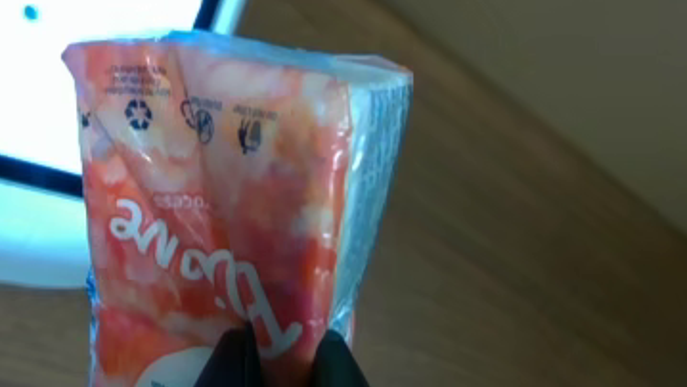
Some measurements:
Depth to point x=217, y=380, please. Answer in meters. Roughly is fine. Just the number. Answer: 0.08
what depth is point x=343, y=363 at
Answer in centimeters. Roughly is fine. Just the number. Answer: 8
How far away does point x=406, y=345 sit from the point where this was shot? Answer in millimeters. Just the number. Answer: 327
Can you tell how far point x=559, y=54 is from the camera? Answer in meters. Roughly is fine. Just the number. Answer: 0.35
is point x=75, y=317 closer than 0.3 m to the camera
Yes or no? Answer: yes
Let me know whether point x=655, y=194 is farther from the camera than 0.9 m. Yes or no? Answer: no
